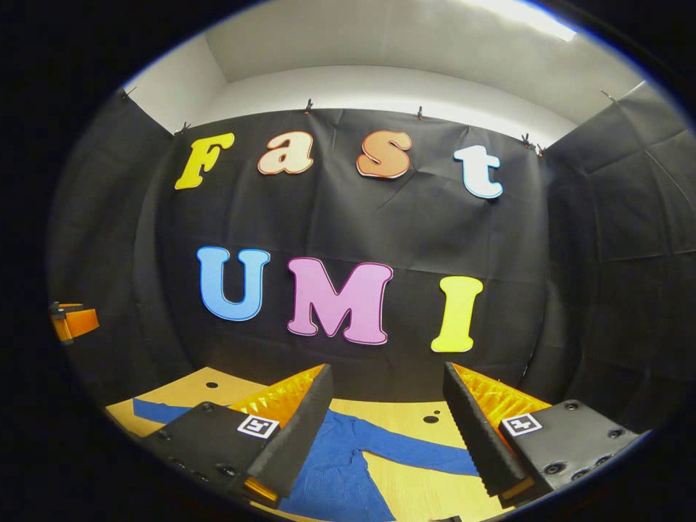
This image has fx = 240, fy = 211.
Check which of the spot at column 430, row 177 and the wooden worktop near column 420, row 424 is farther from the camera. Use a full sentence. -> Comparing the spot at column 430, row 177 with the wooden worktop near column 420, row 424, the object at greater depth is the spot at column 430, row 177.
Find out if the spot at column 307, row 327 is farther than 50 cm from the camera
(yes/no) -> yes
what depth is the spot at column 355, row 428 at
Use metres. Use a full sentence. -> Relative to the camera, the spot at column 355, row 428 sits at a depth of 0.58 m.
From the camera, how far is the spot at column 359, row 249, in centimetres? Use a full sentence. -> The distance between the lens and the spot at column 359, row 249 is 79 cm.
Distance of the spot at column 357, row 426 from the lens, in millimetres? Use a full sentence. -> From the viewpoint of this photo, the spot at column 357, row 426 is 588 mm away.
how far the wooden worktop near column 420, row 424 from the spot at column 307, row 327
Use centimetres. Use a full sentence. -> From the wooden worktop near column 420, row 424 to the spot at column 307, row 327 it is 57 cm.
